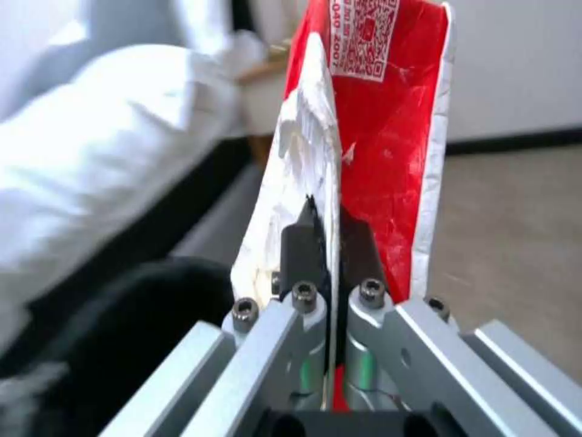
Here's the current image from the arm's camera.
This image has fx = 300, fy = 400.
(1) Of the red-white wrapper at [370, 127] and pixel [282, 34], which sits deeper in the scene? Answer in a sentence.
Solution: Pixel [282, 34] is farther.
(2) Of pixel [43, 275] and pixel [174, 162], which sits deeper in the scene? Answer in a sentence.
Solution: Pixel [174, 162] is farther.
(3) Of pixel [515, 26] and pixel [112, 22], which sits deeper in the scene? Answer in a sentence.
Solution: Pixel [112, 22] is farther.
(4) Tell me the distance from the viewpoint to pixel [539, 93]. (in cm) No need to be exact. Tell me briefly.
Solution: Estimated at 87 centimetres.
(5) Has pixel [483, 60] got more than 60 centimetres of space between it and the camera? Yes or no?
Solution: yes
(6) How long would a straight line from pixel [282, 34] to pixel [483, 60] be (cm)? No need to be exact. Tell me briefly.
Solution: ~73 centimetres
